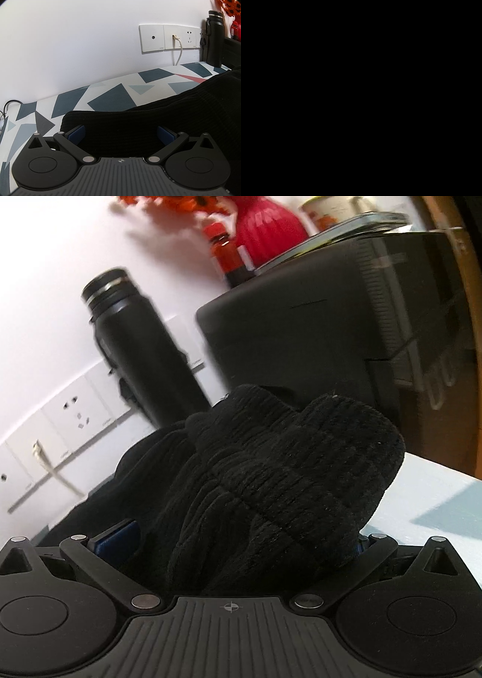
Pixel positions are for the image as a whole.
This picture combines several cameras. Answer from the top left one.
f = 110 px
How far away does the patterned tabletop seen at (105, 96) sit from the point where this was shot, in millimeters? Close to 280 millimeters.
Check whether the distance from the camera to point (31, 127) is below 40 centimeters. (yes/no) yes
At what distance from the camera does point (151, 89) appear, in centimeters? I'd say 27.5 centimeters.
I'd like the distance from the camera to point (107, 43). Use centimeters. 29.5 centimeters, roughly.
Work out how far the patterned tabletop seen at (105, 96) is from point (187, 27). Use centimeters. Straight line: 39.3 centimeters.
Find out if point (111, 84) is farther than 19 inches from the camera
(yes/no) no
